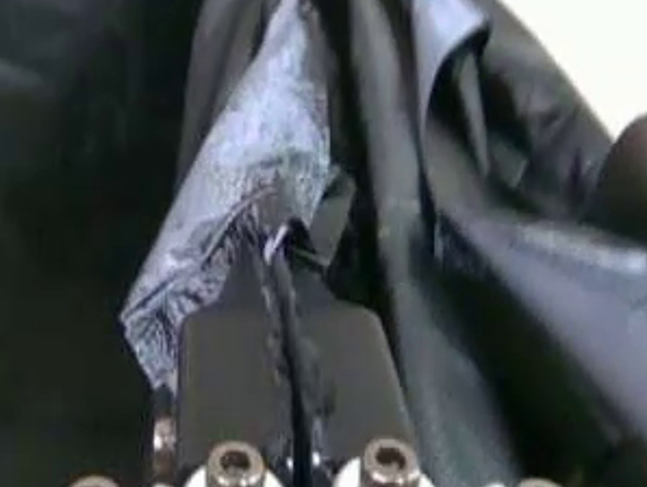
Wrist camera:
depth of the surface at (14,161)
About 0.256 m.
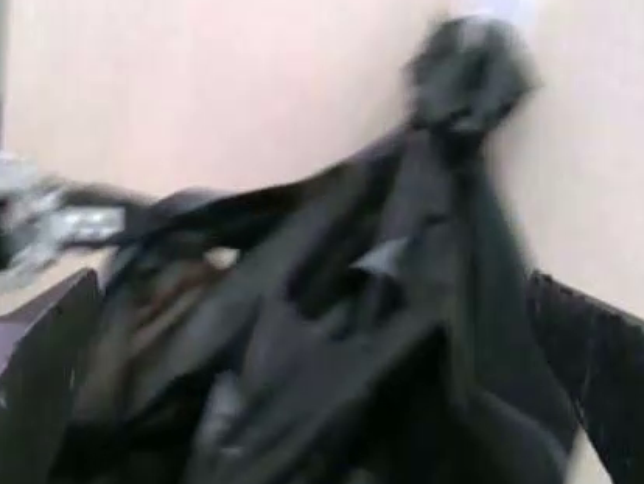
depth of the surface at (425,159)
About 0.367 m.
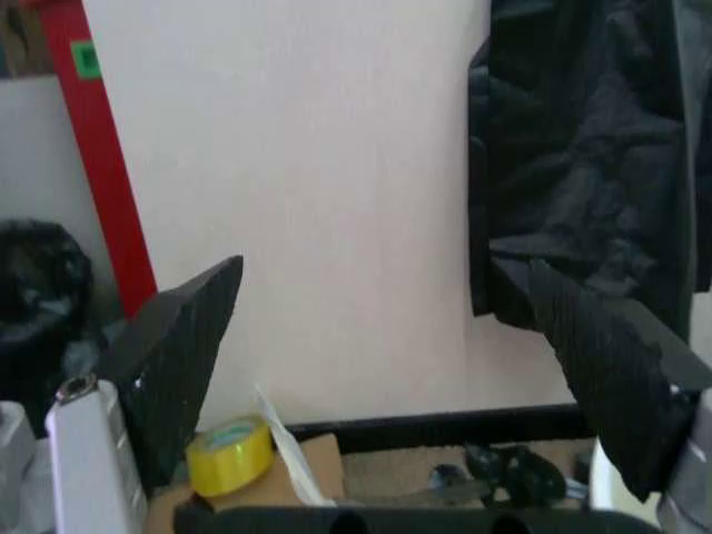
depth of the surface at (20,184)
About 0.665 m.
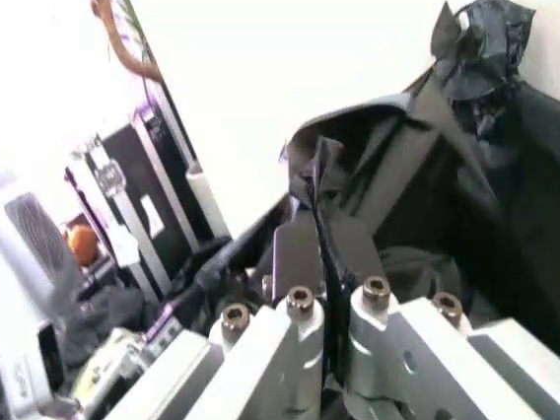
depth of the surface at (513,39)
About 0.275 m.
